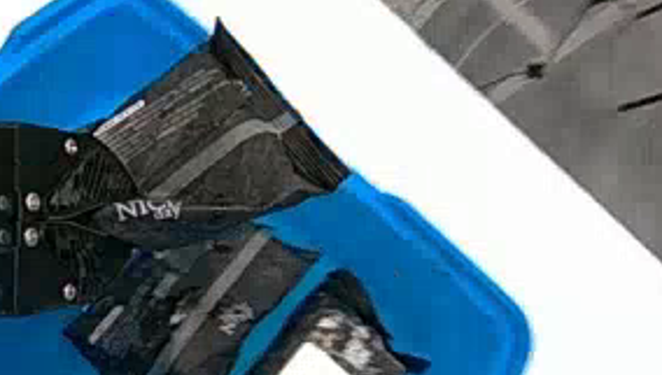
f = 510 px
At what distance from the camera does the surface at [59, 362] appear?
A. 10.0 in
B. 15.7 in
A. 10.0 in

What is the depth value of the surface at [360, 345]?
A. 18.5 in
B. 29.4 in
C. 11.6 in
C. 11.6 in

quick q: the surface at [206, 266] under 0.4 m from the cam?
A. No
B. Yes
B. Yes

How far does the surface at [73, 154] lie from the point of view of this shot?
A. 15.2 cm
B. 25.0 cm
A. 15.2 cm

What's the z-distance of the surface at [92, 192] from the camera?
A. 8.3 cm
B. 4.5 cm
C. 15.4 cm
C. 15.4 cm

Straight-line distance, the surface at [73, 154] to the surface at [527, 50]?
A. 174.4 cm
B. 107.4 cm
A. 174.4 cm

